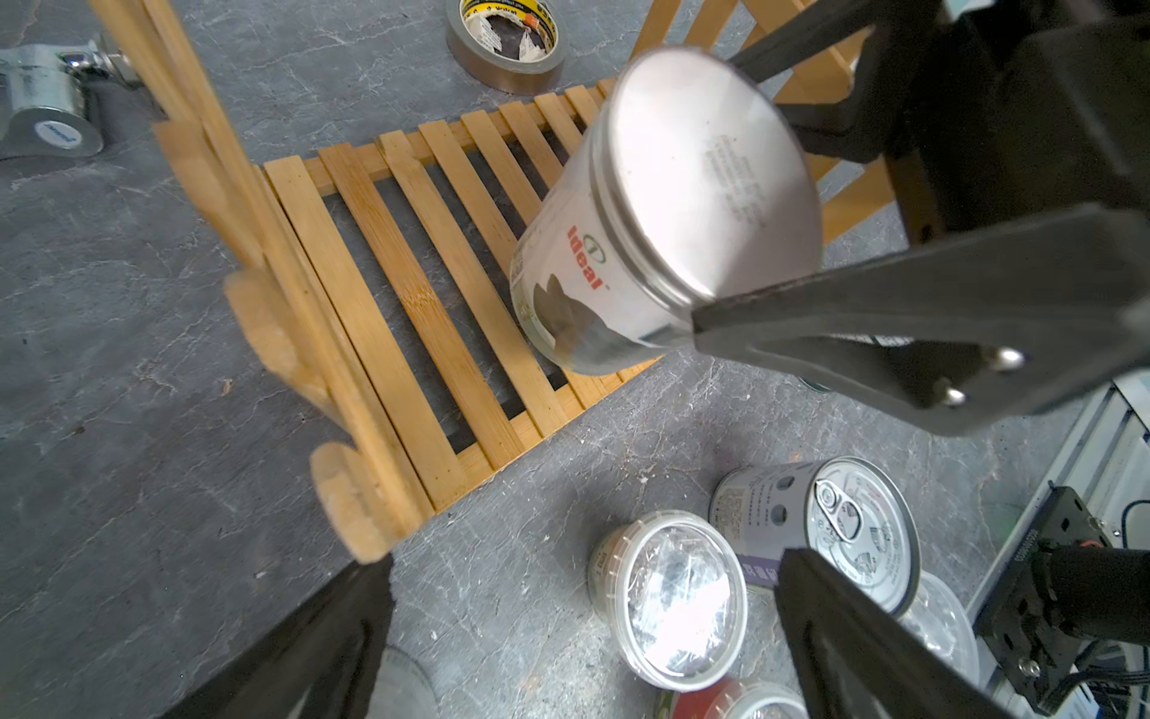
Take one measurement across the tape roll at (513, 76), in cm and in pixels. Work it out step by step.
Real size ≈ 9.6 cm
Opposite edges: (449, 47), (565, 47)
Size in the image = 565 - 449 = 116 px
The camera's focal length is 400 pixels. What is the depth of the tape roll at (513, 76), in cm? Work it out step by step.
Depth = focal length · real size / size in the image = 400 · 9.6 / 116 = 33.1 cm
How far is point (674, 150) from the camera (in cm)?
11.4
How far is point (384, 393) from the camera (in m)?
0.21
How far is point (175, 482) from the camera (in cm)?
19.0
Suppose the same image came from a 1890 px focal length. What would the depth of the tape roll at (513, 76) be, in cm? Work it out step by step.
Depth = focal length · real size / size in the image = 1890 · 9.6 / 116 = 156.4 cm
